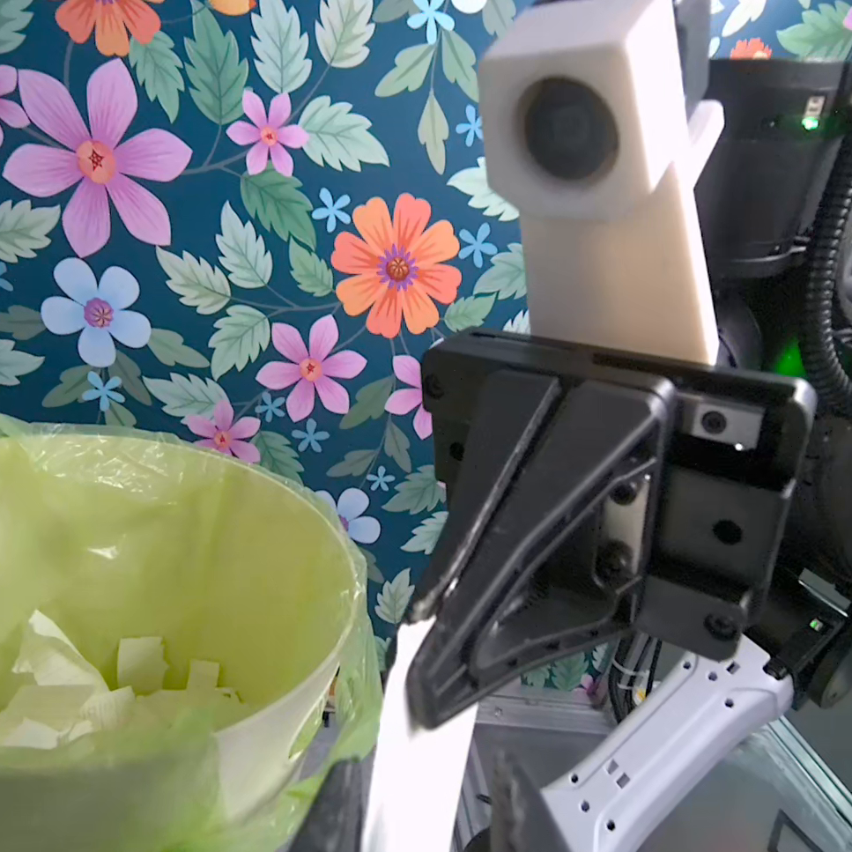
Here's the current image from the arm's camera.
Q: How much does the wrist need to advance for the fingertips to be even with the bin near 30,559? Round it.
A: The approach-axis offset between the TCP and the bin near 30,559 is 26 cm.
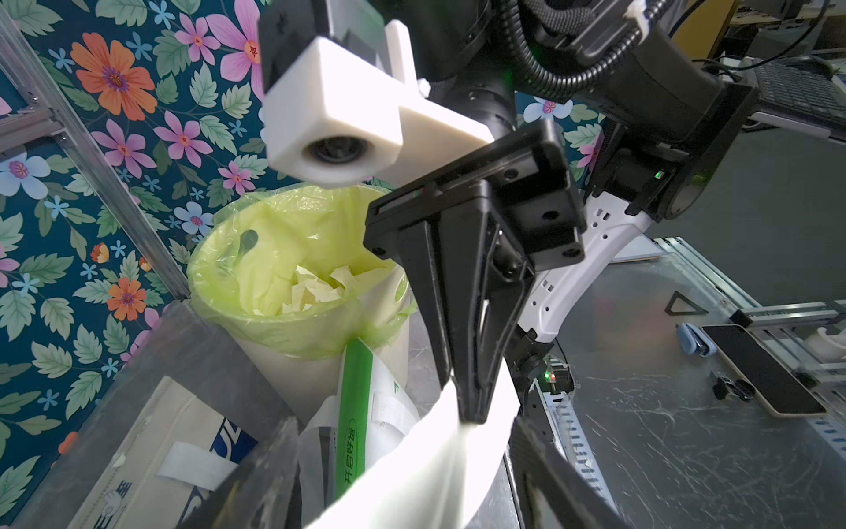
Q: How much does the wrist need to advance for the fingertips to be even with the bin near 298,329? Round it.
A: The approach-axis offset between the TCP and the bin near 298,329 is 17 cm.
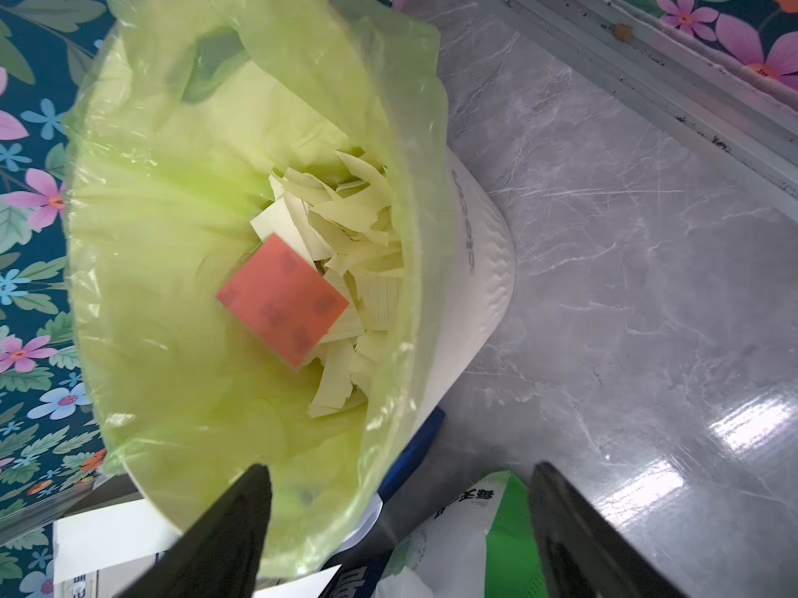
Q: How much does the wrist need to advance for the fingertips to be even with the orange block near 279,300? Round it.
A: The approach-axis offset between the TCP and the orange block near 279,300 is 20 cm.
